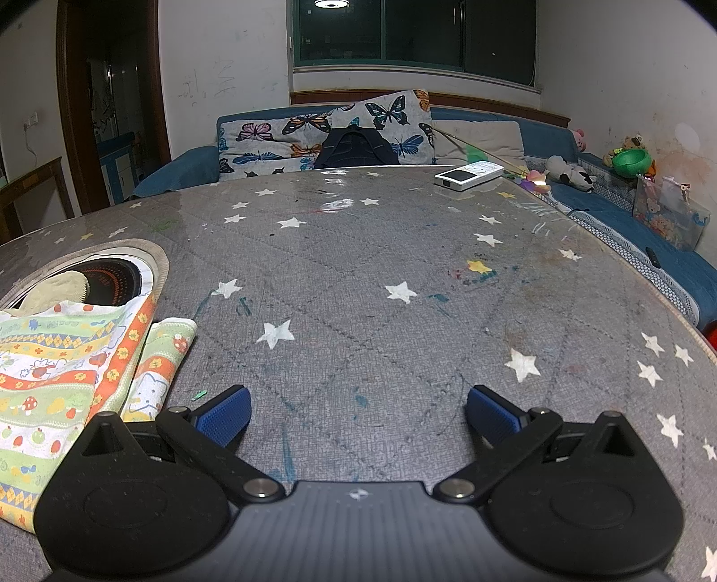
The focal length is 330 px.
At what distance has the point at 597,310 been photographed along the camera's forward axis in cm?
20.8

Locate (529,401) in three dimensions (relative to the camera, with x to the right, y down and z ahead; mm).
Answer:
(87, 46, 149)

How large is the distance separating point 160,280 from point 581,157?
8.020ft

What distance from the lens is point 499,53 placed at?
1.991m

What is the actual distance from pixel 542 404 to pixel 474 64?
2.958 m

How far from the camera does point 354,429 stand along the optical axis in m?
0.142

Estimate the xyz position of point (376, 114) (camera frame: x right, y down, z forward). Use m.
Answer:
(0.092, -1.017, 1.510)

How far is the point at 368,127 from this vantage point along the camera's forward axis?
4.775 ft

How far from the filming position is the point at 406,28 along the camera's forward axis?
74.03 inches

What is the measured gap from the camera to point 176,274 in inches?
9.84

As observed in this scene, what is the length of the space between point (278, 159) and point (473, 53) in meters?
1.984

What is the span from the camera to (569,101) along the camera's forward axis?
180.3 centimetres

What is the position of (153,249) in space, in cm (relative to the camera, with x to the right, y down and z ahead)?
(-21.0, -6.4, 29.2)

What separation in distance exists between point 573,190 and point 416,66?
1.551 meters

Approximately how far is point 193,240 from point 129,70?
4305mm

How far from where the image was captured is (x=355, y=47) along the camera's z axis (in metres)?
1.931

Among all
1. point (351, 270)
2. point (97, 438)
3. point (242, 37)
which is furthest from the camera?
point (242, 37)

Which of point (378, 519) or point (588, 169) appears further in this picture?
point (588, 169)

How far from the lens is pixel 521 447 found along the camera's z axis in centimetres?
6.6

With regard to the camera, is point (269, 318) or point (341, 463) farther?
point (269, 318)

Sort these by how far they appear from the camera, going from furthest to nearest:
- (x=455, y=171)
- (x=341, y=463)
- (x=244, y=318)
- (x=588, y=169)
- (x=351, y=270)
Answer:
(x=588, y=169) → (x=455, y=171) → (x=351, y=270) → (x=244, y=318) → (x=341, y=463)

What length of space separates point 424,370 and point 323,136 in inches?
64.47

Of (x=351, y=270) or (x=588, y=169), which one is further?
(x=588, y=169)
